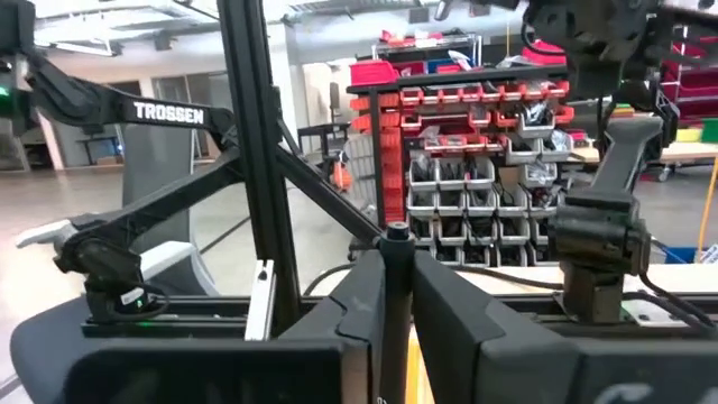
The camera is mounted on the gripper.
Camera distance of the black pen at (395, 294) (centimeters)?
10.0 cm
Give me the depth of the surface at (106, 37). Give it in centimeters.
417.7 cm
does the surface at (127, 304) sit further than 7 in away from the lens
Yes
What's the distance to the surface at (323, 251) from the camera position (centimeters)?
272.1 cm
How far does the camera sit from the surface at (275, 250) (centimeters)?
40.3 cm
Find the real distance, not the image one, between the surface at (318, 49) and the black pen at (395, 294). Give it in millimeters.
4818 mm
